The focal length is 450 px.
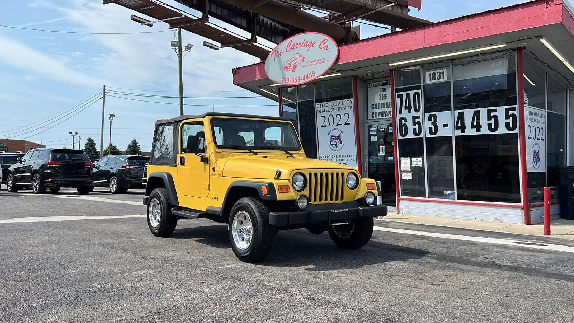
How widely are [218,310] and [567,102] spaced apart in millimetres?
13851

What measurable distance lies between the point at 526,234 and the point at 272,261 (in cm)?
574

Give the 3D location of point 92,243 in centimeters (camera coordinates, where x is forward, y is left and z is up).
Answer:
(708, 303, -128)

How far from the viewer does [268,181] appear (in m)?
5.70

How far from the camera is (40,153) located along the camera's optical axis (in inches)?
697

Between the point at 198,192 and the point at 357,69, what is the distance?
7.94m

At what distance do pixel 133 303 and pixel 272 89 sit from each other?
13192 mm

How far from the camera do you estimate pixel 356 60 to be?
1249 cm

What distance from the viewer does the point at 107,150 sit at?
261ft

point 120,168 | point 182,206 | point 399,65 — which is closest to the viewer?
point 182,206

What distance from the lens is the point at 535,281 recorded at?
16.7ft

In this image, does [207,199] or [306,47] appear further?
[306,47]

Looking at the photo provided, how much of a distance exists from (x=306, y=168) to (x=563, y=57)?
8.85 metres

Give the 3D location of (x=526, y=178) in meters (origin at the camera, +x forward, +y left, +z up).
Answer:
(10.46, -5.51, -0.38)

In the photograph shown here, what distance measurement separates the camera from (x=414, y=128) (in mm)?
12492

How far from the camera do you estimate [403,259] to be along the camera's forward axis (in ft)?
20.2

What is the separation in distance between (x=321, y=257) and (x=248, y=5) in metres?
11.4

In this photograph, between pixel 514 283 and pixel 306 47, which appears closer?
pixel 514 283

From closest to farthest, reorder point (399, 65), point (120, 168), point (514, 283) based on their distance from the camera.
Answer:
point (514, 283), point (399, 65), point (120, 168)

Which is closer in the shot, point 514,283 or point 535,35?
point 514,283

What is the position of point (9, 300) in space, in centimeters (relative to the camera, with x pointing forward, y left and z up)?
(421, 257, -129)

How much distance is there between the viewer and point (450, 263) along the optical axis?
597cm

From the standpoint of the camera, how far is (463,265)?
5855 mm
